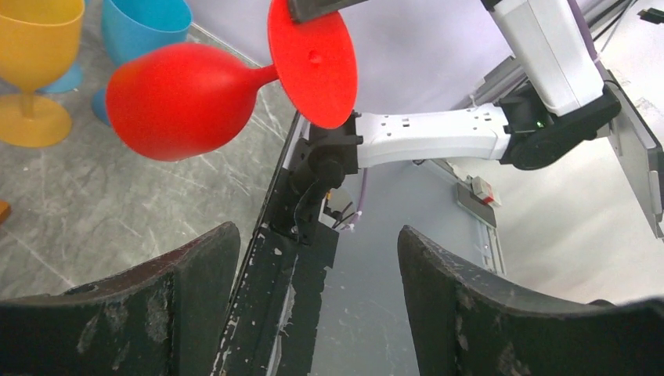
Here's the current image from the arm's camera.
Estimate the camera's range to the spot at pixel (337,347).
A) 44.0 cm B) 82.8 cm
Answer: A
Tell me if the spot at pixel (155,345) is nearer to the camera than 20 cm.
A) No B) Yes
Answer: B
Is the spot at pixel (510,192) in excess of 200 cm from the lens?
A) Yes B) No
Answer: B
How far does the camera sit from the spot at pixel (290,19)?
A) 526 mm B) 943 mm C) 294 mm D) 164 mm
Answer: D
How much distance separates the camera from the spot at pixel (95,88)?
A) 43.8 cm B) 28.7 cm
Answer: A
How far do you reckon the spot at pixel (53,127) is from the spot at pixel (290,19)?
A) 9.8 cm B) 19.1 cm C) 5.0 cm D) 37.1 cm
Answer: D
